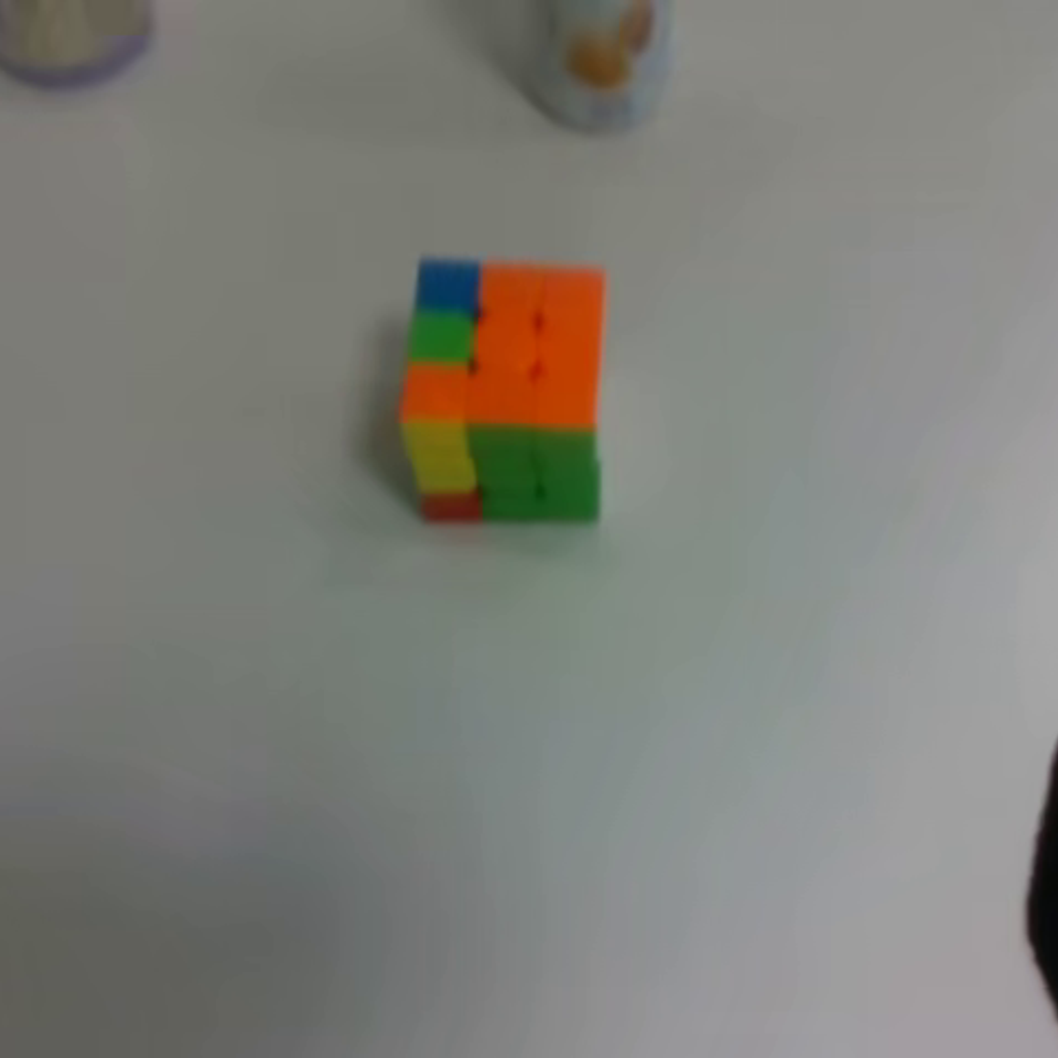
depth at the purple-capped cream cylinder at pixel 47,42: 466 mm.
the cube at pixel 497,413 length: 75 mm.
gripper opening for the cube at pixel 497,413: 53 mm.
